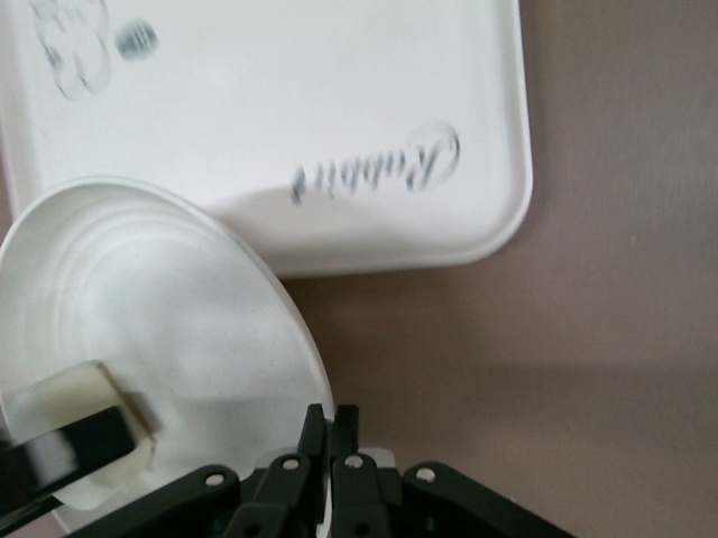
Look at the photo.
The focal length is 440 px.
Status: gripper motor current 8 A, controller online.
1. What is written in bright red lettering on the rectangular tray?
The lettering on the tray is not bright red; it is a dark bluish-grey.
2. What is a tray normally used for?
A tray is normally used for holding, carrying or serving items such as food and dishes.
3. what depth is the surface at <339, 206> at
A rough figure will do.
0.22 m
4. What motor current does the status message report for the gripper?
The status message reports a gripper motor current of 8 A.
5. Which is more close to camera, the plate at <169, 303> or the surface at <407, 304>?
the plate at <169, 303>
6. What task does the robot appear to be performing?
The gripper appears to be handling a round white dish beside a rectangular tray, possibly to move it or its contents.
